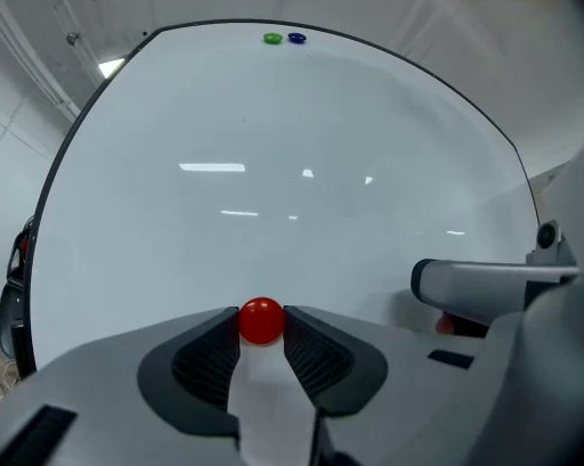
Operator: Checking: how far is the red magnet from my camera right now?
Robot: Approximately 113 millimeters.
